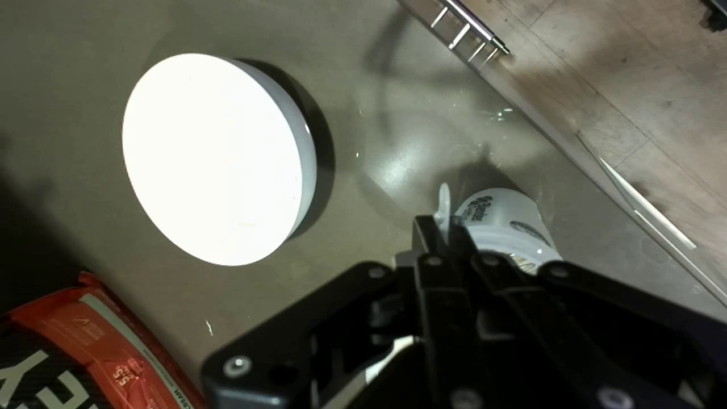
> Planning a pinch grasp on the white bowl seen at (220, 151): how wide is it?
6.4 inches.
